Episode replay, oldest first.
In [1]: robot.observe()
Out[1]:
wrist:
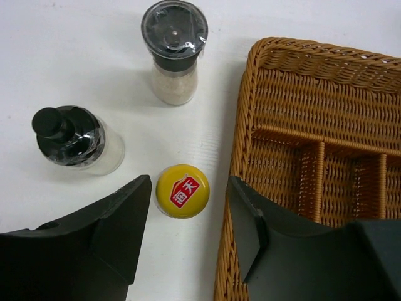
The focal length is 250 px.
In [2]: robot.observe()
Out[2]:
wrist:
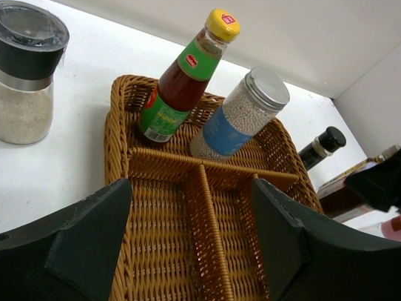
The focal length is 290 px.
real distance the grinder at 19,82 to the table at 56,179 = 107 millimetres
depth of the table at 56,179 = 307 millimetres
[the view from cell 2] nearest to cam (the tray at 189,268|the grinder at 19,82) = The grinder
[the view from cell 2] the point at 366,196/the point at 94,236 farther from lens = The point at 366,196
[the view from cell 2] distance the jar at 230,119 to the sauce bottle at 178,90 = 75 millimetres
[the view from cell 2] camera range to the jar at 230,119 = 349 millimetres
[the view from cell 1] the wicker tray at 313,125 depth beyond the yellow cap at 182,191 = 210 millimetres
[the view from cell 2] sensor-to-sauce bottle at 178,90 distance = 314 millimetres
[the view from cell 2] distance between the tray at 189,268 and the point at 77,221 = 252 millimetres
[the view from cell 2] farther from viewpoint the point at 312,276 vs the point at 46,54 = The point at 46,54
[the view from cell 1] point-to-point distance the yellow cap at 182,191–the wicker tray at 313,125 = 284 millimetres
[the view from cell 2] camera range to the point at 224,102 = 361 millimetres
